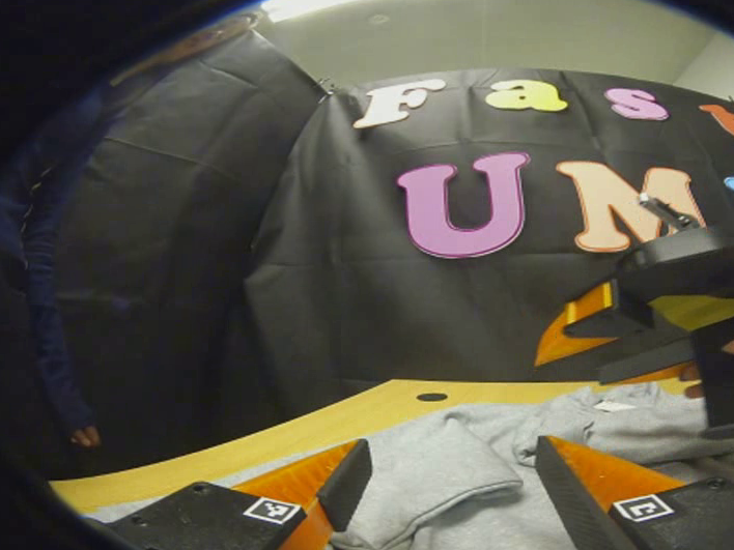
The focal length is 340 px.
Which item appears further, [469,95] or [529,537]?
[469,95]

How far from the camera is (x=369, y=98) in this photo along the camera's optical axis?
85.0cm

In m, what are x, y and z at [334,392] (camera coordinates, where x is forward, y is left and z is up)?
(0.744, 0.089, -0.309)

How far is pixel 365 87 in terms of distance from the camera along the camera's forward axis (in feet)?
2.836

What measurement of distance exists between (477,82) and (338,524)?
101.4 cm

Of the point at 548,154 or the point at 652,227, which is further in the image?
the point at 548,154

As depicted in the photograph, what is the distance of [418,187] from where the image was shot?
727 mm

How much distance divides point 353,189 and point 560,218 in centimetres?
48.8

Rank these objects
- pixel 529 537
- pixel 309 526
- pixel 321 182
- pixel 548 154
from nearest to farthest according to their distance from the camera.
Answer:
pixel 309 526
pixel 529 537
pixel 548 154
pixel 321 182

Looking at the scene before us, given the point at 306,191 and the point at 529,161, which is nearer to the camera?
the point at 529,161

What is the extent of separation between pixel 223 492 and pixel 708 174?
957mm

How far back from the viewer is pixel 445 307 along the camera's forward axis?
0.681 meters

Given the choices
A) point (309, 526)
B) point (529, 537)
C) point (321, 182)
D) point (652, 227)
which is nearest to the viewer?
point (309, 526)

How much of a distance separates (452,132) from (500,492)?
0.817m

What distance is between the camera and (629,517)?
0.039 metres

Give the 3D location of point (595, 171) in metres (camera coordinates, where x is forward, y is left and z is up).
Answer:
(0.578, -0.479, 0.288)

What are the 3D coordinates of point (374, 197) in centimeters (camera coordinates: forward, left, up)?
(77.7, -1.1, 21.0)

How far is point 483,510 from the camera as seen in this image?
0.163 m

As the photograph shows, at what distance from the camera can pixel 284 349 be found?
2.549ft

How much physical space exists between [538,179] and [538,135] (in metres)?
0.154

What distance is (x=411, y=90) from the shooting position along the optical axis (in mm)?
809

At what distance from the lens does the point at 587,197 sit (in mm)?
573

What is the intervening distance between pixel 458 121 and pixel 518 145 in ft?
0.563
